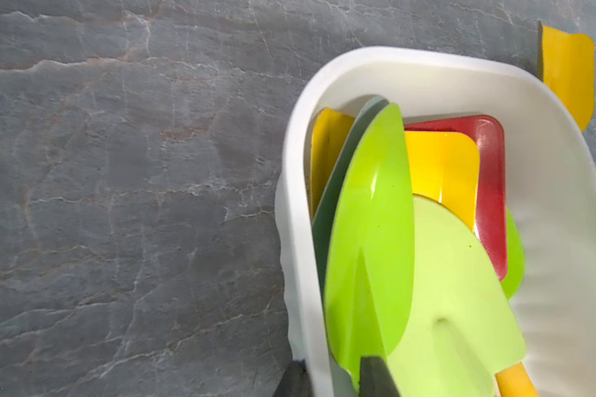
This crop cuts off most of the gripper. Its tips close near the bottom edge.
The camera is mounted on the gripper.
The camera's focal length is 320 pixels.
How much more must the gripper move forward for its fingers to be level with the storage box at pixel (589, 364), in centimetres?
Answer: 5.6 centimetres
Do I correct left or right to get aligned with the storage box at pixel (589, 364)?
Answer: Right
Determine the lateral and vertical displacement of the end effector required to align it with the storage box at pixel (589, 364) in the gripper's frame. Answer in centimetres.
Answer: Right by 14.4 centimetres / down by 6.8 centimetres
